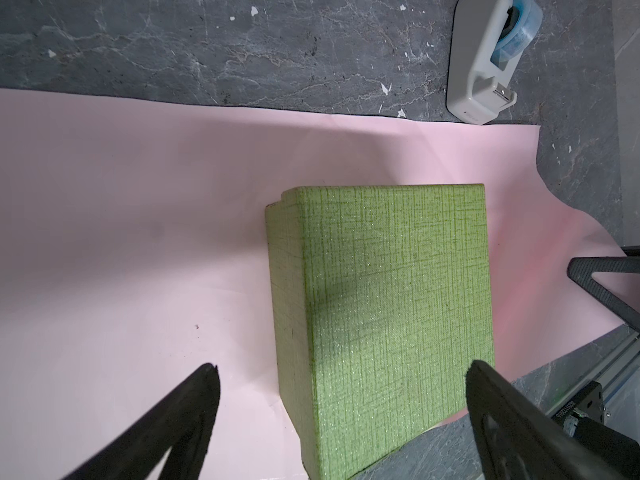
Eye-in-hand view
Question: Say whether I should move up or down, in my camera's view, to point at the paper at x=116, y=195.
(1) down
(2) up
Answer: 2

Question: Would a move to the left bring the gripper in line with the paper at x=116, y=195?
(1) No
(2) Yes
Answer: 2

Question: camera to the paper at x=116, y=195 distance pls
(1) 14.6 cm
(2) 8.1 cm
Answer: 1

